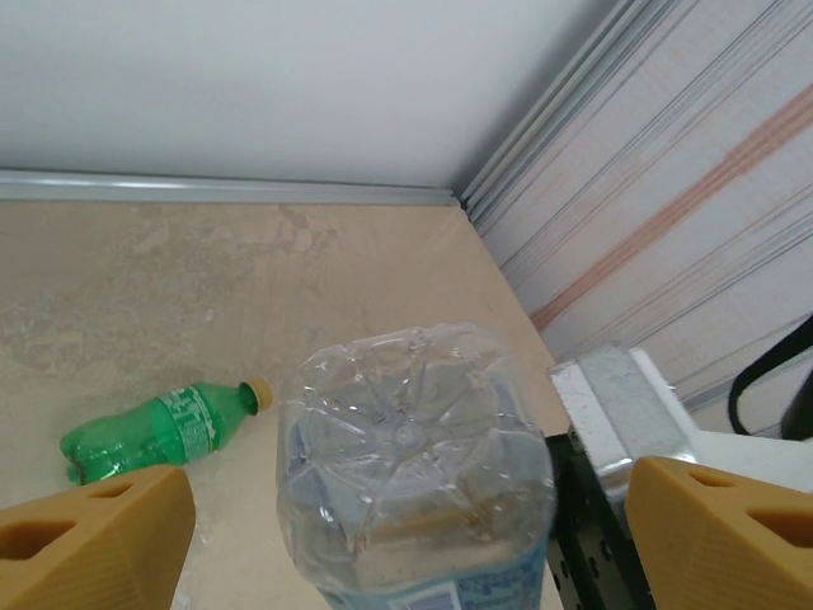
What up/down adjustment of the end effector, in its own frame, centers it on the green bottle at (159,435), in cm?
It's 18.7 cm down.
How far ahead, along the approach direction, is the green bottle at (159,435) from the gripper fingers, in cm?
Looks like 22.5 cm.
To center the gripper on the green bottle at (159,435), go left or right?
Left!
